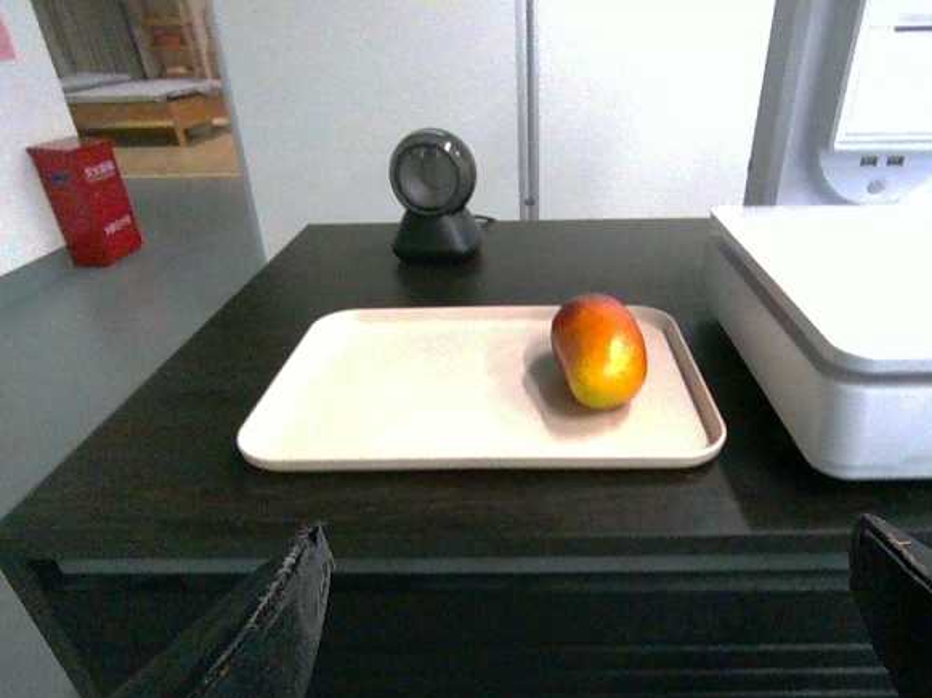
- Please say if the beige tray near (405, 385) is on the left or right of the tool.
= left
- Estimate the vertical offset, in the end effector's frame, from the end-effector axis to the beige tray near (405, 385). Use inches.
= down 6.6
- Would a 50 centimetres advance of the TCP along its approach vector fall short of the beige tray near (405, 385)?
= no
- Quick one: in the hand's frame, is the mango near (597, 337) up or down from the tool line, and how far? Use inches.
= down 4.5
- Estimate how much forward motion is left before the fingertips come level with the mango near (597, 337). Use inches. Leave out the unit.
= 12.3
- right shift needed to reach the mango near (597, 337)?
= yes
